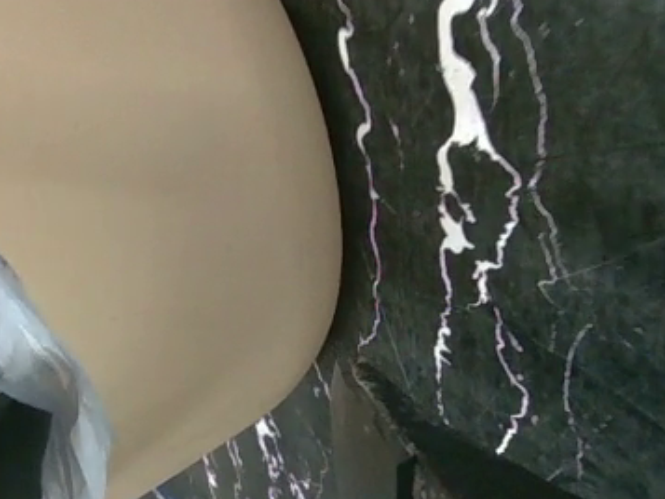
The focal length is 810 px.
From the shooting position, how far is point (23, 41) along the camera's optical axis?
7.01 inches

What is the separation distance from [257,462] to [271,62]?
21.8 centimetres

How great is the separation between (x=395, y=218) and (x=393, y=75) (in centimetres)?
3.9

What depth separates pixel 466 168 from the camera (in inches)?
7.34

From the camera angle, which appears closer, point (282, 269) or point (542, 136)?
point (542, 136)

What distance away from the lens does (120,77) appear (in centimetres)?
18.7

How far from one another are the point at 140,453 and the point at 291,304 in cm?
5.9

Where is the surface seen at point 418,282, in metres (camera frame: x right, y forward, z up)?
(0.022, 0.217, -0.009)

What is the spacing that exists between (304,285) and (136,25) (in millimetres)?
84

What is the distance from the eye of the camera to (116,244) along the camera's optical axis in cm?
18.8

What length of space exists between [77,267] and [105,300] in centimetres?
1.1

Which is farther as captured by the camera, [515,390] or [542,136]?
[515,390]

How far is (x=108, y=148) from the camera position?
18.5cm

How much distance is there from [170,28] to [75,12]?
0.91 inches

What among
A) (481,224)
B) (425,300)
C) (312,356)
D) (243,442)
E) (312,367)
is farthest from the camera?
(243,442)

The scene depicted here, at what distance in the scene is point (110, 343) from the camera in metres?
0.191

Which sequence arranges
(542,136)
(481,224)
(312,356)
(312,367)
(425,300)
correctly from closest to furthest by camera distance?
1. (542,136)
2. (481,224)
3. (425,300)
4. (312,356)
5. (312,367)

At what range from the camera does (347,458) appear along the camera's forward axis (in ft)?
0.433

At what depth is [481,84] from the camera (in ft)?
0.568

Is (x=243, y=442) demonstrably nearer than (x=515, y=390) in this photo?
No

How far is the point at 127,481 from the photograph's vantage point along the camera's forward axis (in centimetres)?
21.7

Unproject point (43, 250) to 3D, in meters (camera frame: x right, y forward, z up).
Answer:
(-0.066, 0.178, 0.000)

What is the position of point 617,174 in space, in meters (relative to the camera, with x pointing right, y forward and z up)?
(0.051, 0.155, 0.014)
